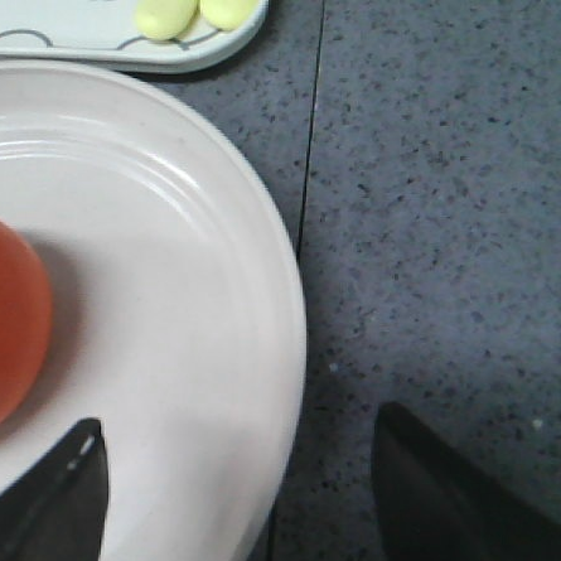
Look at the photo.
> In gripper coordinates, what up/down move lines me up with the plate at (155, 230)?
up 0.8 in
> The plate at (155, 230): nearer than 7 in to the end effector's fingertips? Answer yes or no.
yes
